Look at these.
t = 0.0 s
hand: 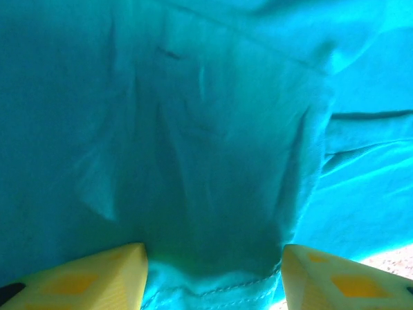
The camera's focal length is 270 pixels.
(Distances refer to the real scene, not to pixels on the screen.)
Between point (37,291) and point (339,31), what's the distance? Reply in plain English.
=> The segment joining point (37,291) and point (339,31) has a length of 5.2 in.
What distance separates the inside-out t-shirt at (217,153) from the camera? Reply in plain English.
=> The depth of the inside-out t-shirt at (217,153) is 3.9 in.
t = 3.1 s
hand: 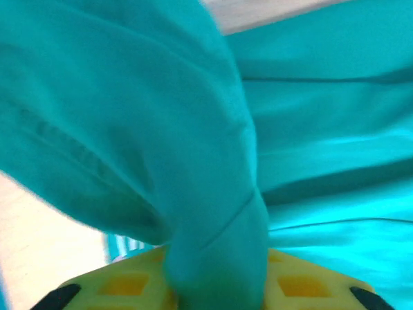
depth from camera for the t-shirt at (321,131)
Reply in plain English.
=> The t-shirt at (321,131) lies at roughly 6.1 in from the camera.
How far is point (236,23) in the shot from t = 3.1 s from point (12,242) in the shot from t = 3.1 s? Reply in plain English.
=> Measured in 3D, the distance from point (236,23) in the shot from t = 3.1 s to point (12,242) in the shot from t = 3.1 s is 15.9 in.
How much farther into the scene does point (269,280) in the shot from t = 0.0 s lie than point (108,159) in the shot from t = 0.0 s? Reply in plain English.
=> The extra depth of point (269,280) in the shot from t = 0.0 s over point (108,159) in the shot from t = 0.0 s is 1.0 in.
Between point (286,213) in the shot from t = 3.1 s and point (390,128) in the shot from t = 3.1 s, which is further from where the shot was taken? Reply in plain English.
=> Depth comparison of point (390,128) in the shot from t = 3.1 s and point (286,213) in the shot from t = 3.1 s: the farther is point (286,213) in the shot from t = 3.1 s.
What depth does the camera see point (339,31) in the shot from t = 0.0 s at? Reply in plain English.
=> The camera sees point (339,31) in the shot from t = 0.0 s at a depth of 4.3 in.
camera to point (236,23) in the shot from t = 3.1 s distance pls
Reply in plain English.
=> The distance between the lens and point (236,23) in the shot from t = 3.1 s is 7.1 in.
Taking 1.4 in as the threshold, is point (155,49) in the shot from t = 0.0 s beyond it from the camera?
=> Yes
